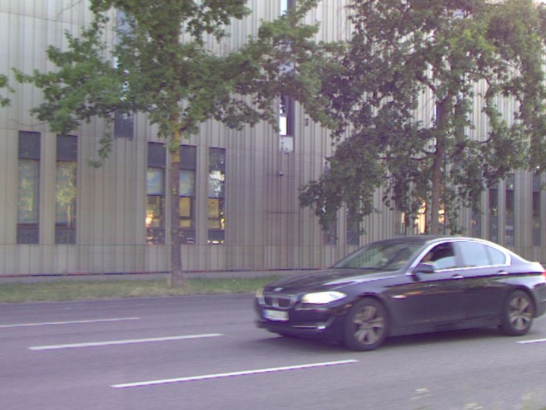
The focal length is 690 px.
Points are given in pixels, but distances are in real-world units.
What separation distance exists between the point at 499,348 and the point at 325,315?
6.92 feet

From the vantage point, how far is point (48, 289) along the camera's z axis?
1584 cm

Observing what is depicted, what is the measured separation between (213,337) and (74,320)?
3318 millimetres

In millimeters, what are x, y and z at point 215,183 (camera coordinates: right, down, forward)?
(-2295, -815, 27189)

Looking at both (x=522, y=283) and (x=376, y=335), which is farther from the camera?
(x=522, y=283)

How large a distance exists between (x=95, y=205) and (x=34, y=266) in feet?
9.81

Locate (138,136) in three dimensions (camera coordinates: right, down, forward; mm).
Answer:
(-4976, -2399, 25249)

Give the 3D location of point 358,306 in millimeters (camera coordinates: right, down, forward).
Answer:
(1084, 1250, 8978)

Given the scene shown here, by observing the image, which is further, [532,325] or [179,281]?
[179,281]

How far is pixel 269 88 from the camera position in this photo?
821 inches

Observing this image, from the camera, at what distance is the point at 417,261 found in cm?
971

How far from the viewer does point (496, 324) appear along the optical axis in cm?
1115

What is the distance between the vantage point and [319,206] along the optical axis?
81.9ft

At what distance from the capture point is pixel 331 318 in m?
8.91

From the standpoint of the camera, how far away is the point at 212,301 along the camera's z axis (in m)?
15.3

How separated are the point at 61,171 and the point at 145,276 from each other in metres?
5.76

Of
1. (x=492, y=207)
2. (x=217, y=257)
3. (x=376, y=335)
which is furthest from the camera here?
(x=492, y=207)

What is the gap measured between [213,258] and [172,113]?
9549 millimetres

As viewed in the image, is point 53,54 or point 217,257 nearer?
point 53,54

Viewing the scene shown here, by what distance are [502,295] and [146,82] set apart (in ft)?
36.1

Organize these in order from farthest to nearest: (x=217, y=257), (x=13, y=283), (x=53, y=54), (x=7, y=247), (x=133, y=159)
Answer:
(x=217, y=257) → (x=133, y=159) → (x=7, y=247) → (x=53, y=54) → (x=13, y=283)

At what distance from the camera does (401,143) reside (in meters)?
21.0

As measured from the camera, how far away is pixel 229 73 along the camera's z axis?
61.8ft
